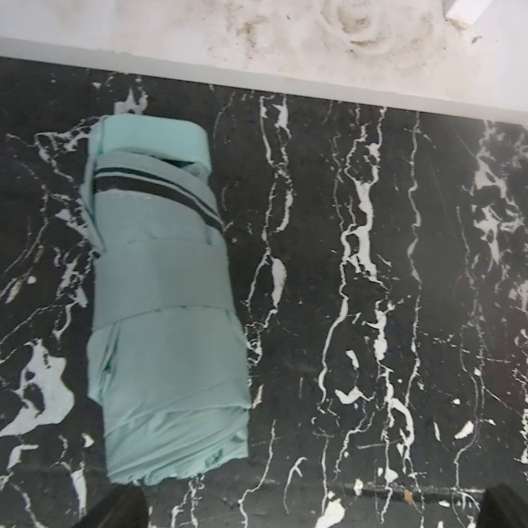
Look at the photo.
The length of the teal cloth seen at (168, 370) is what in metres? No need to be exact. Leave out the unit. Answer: 0.16
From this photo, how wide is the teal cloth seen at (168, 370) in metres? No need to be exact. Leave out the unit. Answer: 0.06
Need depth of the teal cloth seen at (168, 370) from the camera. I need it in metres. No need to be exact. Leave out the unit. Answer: 0.16
